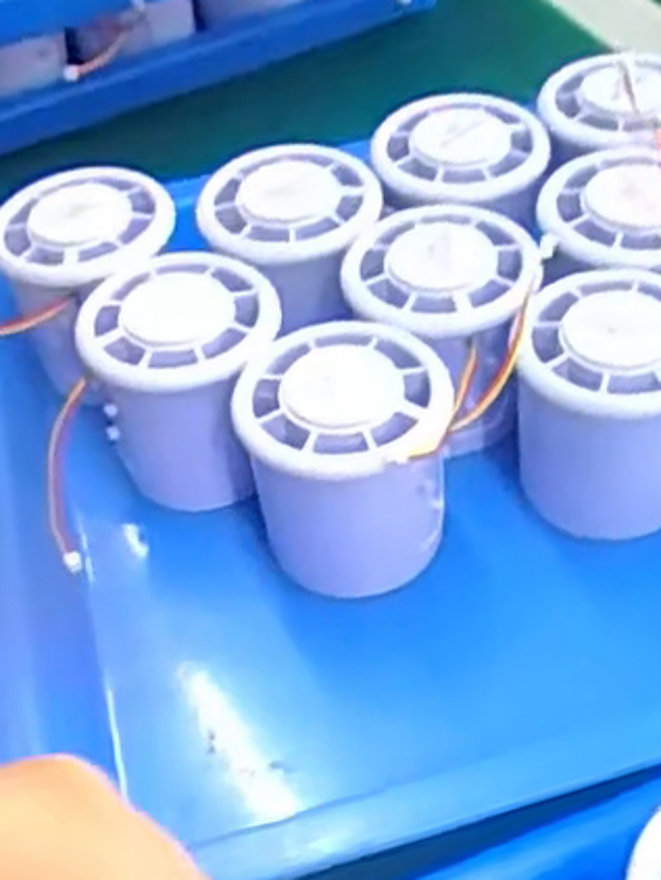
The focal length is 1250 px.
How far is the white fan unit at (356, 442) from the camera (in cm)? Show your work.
Edge pixels: (342, 320), (342, 599)
True size: about 7.6 cm
Size in pixels = 599 - 320 = 279 px
Distance from the camera = focal length * true size / size in pixels = 1250 * 7.6 / 279 = 34.1 cm
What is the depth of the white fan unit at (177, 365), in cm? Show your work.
Edge pixels: (180, 251), (182, 512)
True size: about 7.6 cm
Size in pixels = sqrt((182 - 180)^2 + (512 - 251)^2) = 261 px
Distance from the camera = focal length * true size / size in pixels = 1250 * 7.6 / 261 = 36.4 cm
